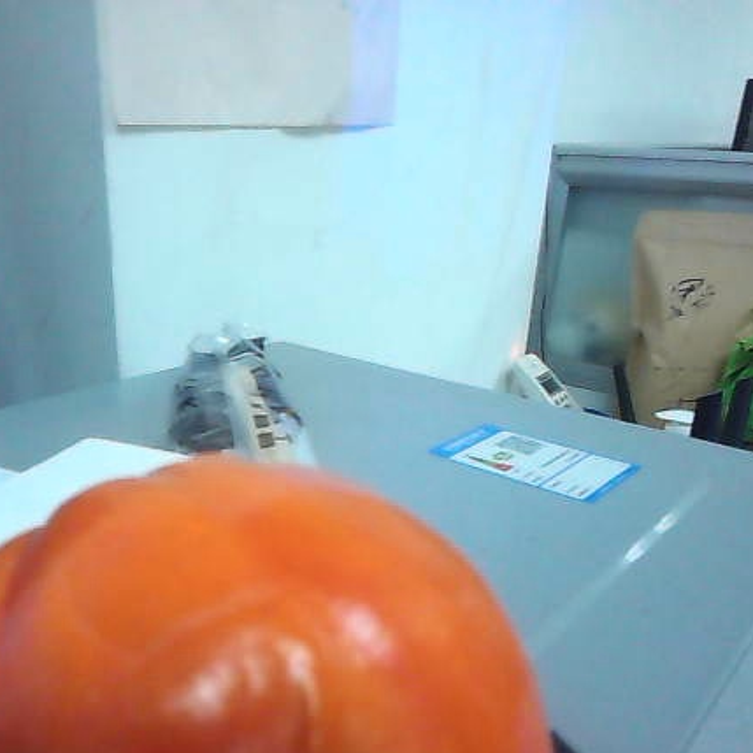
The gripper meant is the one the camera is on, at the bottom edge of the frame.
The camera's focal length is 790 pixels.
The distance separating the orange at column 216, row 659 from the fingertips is 36 mm.
